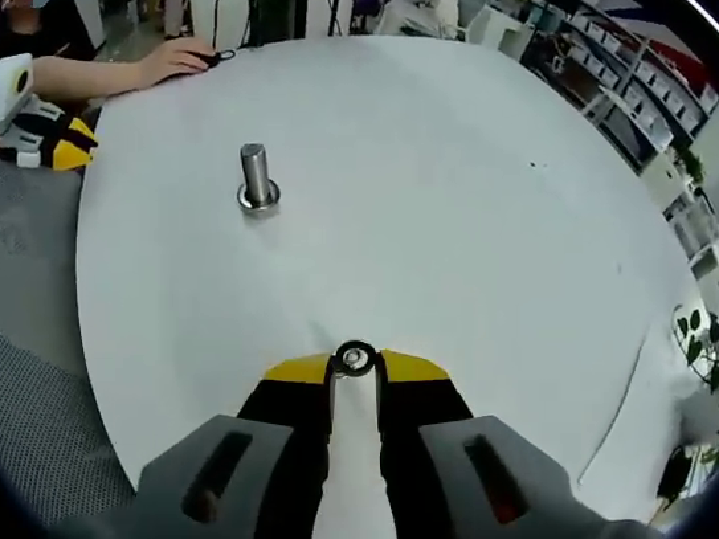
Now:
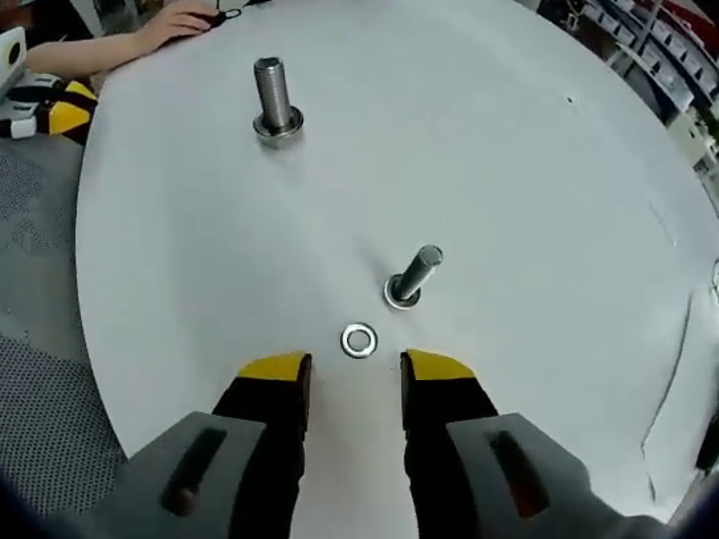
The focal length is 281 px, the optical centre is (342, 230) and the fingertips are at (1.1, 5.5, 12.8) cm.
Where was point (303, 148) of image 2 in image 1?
[280, 220]
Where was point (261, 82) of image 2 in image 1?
[245, 165]
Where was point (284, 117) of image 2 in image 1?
[263, 193]
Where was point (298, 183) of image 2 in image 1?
[274, 253]
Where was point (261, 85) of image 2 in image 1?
[245, 167]
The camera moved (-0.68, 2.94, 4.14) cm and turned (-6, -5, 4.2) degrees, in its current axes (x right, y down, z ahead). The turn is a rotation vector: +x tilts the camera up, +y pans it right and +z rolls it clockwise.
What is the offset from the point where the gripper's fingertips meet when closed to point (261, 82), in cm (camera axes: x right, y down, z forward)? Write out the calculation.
In image 1: (245, 165)
Lens distortion: too large to triangulate
Depth by eye ≈ 15.4 cm
Right of the camera ≈ -5.1 cm
Down from the camera ≈ -9.3 cm
From the fingertips = (right, down, depth) − fingertips = (-5.1, -9.3, 15.4) − (1.1, 5.5, 12.8) = (-6.2, -14.8, 2.6) cm
Between the fingers? no
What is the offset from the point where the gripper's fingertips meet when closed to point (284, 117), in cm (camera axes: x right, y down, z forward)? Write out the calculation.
In image 1: (263, 193)
Lens distortion: too large to triangulate
Depth by eye ≈ 18.2 cm
Right of the camera ≈ -4.1 cm
Down from the camera ≈ -8.0 cm
From the fingertips = (right, down, depth) − fingertips = (-4.1, -8.0, 18.2) − (1.1, 5.5, 12.8) = (-5.2, -13.5, 5.4) cm
Between the fingers? no
